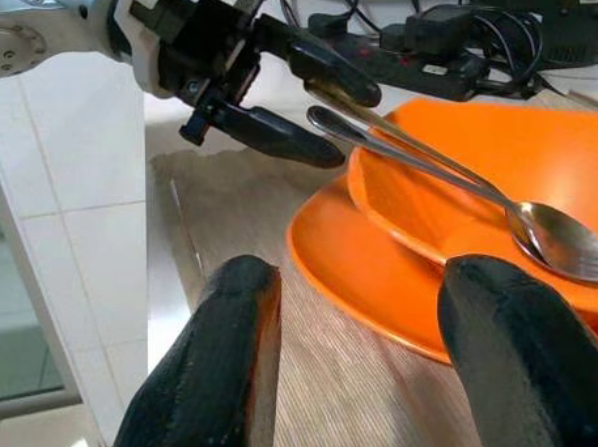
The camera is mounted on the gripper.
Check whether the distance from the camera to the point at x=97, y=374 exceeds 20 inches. yes
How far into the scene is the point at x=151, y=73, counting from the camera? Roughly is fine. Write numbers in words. eleven inches
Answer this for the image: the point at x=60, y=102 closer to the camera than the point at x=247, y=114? no
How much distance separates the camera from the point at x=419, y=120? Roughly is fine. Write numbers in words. twelve inches
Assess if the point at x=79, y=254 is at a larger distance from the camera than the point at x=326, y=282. yes
